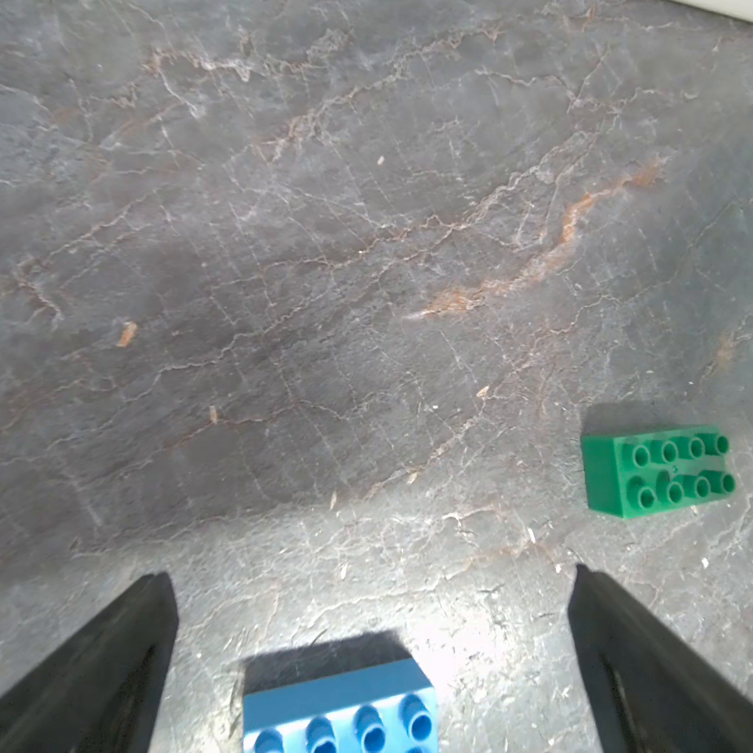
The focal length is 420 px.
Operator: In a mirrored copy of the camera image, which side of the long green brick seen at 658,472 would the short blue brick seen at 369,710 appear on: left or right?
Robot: right
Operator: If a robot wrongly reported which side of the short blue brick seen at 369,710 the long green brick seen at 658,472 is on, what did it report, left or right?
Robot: left
